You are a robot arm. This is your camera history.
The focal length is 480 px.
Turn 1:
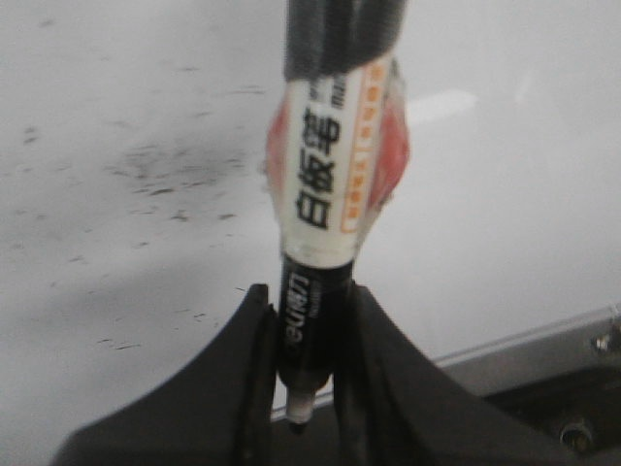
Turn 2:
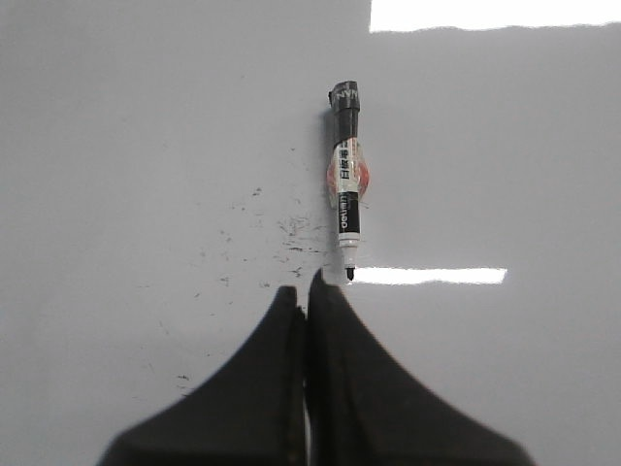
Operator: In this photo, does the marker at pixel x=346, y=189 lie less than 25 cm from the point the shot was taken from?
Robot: No.
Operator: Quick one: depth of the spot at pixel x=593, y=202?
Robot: 34.1 cm.
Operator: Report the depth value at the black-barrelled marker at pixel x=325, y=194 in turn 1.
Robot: 8.3 cm.
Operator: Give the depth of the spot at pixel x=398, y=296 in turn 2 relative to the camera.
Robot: 33.1 cm.
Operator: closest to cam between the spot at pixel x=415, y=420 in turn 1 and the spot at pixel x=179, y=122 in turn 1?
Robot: The spot at pixel x=415, y=420 in turn 1.
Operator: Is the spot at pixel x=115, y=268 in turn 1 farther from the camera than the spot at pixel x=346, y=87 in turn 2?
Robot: No.
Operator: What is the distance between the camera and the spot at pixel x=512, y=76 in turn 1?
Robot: 18.6 cm.
